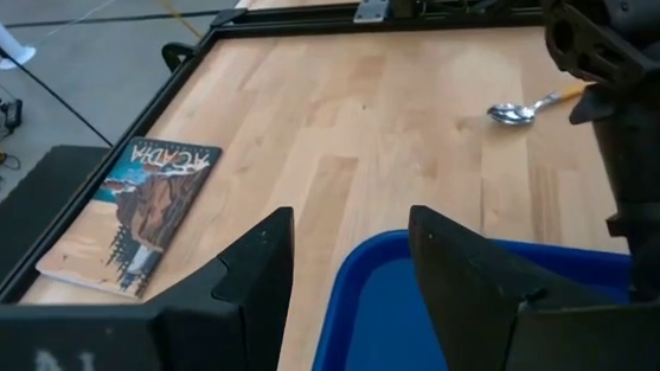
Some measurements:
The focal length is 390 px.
Prompt: Along the line the hand is pointing, how far ahead of the fingertips does the spoon lie (meters)? Answer in a sentence.
Response: Moving straight along its axis, the tool tip reaches the level of the spoon after 0.350 m.

Prompt: Please say if the spoon is on the left or right of the tool. Answer in a sentence.
Response: Relative to the gripper, the spoon is on the right.

